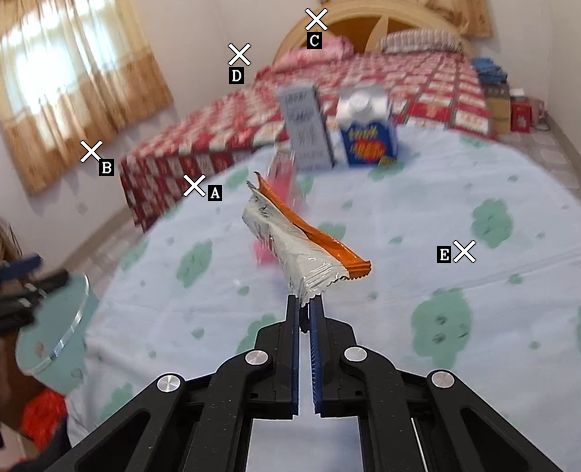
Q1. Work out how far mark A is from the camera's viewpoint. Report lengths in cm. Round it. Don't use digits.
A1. one hundred three centimetres

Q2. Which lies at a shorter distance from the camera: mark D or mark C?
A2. mark C

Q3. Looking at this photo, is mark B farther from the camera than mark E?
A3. yes

